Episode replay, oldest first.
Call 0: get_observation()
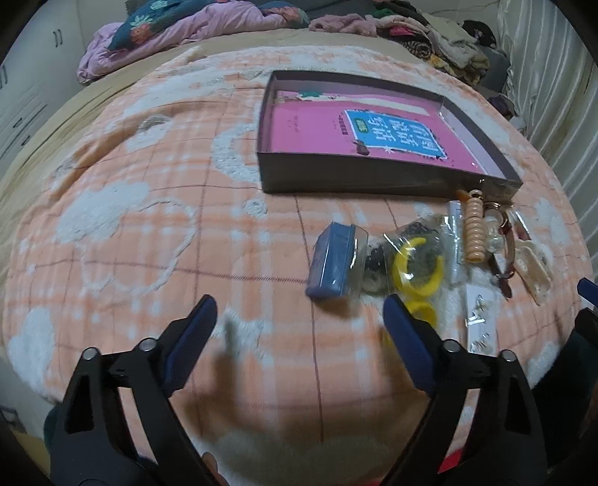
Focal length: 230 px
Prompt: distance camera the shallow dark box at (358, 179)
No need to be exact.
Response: 17 centimeters.

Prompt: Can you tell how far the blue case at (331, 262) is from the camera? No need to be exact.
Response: 13 centimeters.

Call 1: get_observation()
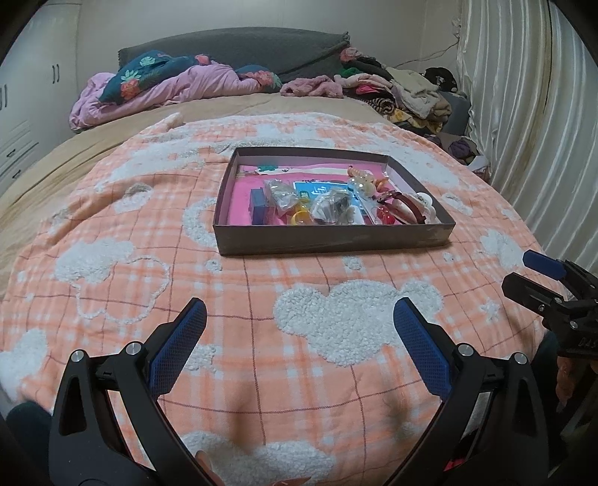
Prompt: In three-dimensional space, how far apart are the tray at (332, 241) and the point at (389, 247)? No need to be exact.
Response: 8 centimeters.

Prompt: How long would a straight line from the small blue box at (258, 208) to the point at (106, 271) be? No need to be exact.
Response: 20 centimeters.

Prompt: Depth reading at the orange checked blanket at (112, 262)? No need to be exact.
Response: 20 centimeters.

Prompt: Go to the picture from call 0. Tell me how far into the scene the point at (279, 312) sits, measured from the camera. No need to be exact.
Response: 14 centimeters.

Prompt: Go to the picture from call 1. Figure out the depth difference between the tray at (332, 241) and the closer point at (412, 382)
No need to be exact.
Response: 9 centimeters.

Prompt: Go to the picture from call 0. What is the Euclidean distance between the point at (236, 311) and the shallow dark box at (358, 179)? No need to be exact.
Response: 13 centimeters.

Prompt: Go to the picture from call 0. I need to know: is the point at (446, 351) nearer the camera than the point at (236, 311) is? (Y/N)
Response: Y.

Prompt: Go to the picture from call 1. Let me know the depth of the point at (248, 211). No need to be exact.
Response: 29 centimeters.

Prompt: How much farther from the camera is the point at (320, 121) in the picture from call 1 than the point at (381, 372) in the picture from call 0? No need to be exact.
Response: 61 centimeters.

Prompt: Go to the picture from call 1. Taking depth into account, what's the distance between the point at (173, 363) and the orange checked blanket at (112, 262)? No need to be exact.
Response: 21 centimeters.

